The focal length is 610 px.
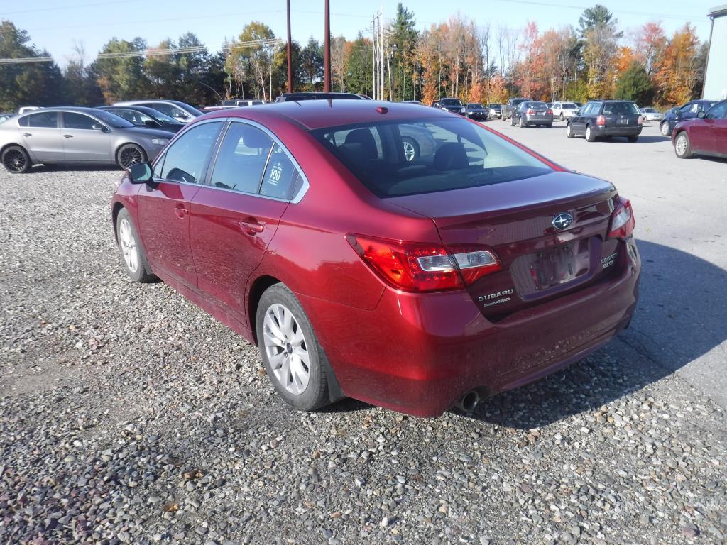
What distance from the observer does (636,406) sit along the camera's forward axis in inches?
132

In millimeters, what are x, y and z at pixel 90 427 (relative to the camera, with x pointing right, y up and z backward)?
(-1491, -847, -3309)

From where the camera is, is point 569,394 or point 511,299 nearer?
point 511,299

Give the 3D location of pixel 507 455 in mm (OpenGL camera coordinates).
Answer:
(705, -896, -2971)

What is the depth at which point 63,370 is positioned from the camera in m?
4.04

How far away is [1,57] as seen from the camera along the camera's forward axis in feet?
228

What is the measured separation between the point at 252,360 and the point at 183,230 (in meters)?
1.05

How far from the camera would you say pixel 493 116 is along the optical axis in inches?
2488

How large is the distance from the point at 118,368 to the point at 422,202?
2.45m

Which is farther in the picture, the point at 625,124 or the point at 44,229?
the point at 625,124

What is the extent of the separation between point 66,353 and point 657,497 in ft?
12.5

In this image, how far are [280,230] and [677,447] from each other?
7.40ft

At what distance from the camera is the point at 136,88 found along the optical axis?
73875mm

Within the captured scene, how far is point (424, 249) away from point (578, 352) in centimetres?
114

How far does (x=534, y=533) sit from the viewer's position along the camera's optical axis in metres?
2.44

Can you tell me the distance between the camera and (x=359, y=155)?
130 inches

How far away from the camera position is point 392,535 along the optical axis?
2.46 m

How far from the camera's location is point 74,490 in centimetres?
277

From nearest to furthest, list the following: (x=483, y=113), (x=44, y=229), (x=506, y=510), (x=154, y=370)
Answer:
(x=506, y=510)
(x=154, y=370)
(x=44, y=229)
(x=483, y=113)

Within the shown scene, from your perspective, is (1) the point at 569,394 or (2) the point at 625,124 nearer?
(1) the point at 569,394

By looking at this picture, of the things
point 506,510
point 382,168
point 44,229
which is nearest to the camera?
point 506,510

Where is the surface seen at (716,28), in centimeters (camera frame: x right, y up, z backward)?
(2749, 1904, -4716)

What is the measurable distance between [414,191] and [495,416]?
1.31m
